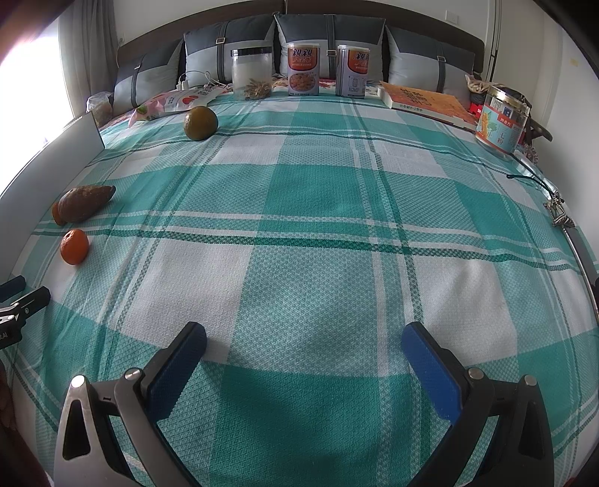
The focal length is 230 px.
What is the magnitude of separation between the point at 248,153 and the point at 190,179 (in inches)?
2.59

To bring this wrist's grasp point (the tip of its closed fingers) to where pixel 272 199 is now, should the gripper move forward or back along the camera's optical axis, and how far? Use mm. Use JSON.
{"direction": "forward", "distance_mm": 44}

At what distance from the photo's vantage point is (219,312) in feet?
0.38

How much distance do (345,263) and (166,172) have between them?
212 mm

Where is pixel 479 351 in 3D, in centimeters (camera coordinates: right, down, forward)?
(10.3, 5.5, 9.7)

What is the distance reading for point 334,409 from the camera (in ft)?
0.29

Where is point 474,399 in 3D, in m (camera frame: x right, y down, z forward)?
(0.053, 0.044, 0.046)

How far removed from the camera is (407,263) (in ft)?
0.45

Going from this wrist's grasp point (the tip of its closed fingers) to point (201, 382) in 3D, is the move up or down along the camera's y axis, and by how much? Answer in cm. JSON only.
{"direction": "down", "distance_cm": 2.4}

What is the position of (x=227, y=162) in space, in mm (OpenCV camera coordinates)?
(-76, -97, 211)

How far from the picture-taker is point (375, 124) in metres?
0.29

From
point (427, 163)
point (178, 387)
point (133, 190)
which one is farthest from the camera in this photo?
point (427, 163)

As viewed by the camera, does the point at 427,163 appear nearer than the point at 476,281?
No

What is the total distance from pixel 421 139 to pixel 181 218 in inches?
12.21

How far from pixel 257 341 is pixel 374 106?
17.20 inches

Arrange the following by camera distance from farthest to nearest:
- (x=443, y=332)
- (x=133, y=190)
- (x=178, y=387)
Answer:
(x=133, y=190) > (x=443, y=332) > (x=178, y=387)

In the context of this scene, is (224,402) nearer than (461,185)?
Yes

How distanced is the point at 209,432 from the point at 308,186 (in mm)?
181

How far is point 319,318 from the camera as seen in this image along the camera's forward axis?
4.53 inches

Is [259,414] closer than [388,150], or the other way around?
[259,414]

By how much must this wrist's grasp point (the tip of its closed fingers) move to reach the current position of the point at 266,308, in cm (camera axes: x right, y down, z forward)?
(-2.0, -1.0, -1.0)

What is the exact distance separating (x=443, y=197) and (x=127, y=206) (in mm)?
305

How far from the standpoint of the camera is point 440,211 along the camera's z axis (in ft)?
0.55

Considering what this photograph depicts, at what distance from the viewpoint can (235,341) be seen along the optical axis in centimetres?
10.7

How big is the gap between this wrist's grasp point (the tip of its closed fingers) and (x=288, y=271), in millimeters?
31

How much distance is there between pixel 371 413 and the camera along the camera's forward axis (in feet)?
0.28

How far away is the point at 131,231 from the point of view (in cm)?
15.5
